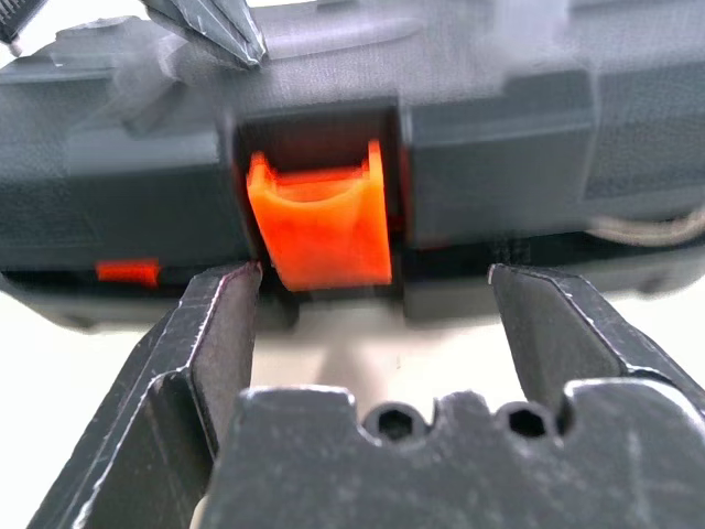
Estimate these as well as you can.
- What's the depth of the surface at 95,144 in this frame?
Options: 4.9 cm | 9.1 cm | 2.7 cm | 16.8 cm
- 9.1 cm
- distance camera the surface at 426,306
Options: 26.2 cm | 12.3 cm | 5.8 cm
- 12.3 cm
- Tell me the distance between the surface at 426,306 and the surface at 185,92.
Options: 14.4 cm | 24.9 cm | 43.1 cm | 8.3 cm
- 8.3 cm
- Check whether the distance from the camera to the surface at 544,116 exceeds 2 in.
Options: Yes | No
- Yes
